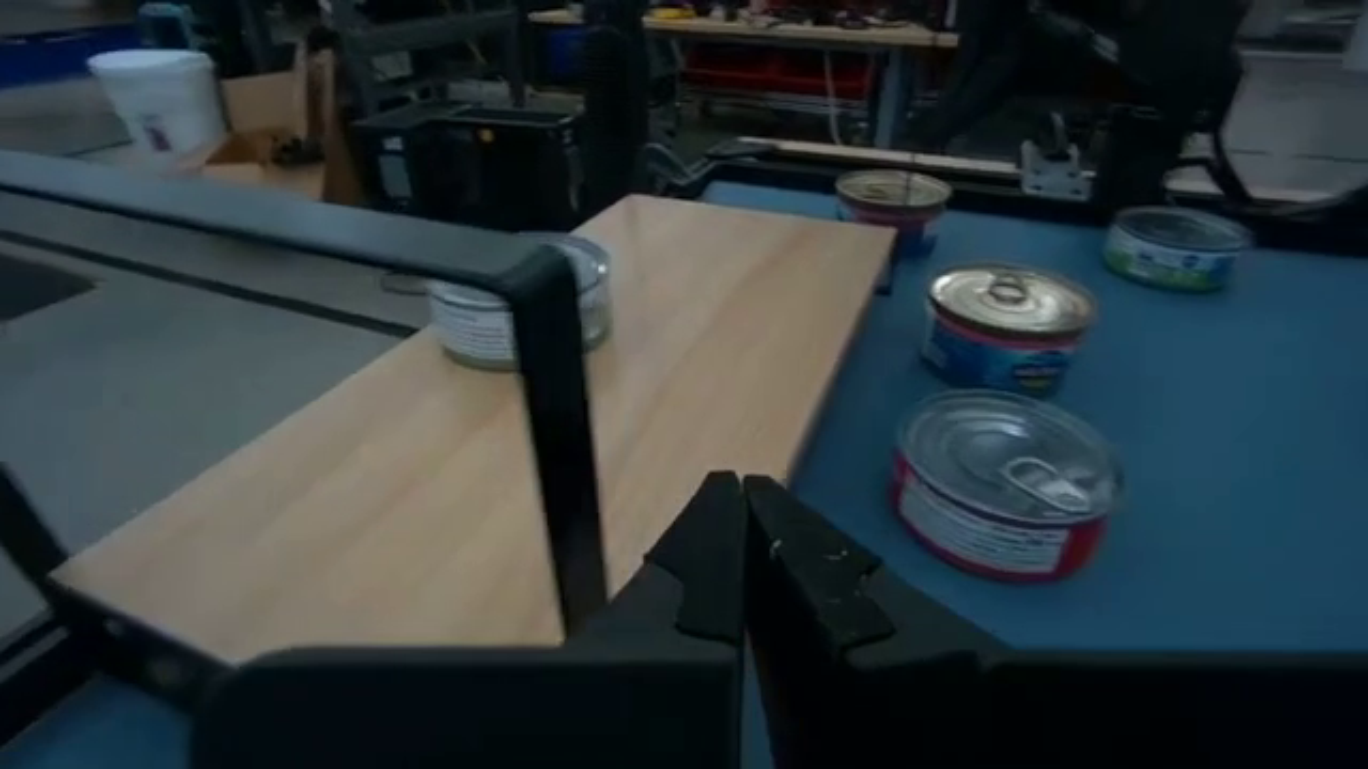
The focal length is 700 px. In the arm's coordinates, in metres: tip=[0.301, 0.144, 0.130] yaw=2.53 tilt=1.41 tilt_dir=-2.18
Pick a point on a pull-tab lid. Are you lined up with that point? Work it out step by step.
Pull-tab lid: pixel (1005, 451)
Spot straight below the gripper: below the image
Gap right in the image ~ 0.115 m
Gap up in the image ~ 0.144 m
Image right, in the arm's axes = (cos(yaw), sin(yaw)) = (cos(2.53), sin(2.53)) = (-0.819, 0.574)
Image up, in the arm's axes = (-sin(yaw), cos(yaw)) = (-0.574, -0.819)
Move = gap right * image right + gap up * image up = 0.115 * (-0.819, 0.574) + 0.144 * (-0.574, -0.819) = (-0.177, -0.052) m
New position = tip + move = (0.301, 0.144) + (-0.177, -0.052) = (0.124, 0.092) m
Length of the move = sqrt((-0.177)**2 + (-0.052)**2) = 0.184 m
Lined up (within 0.02 m)? 0.184 >= 0.02, so no
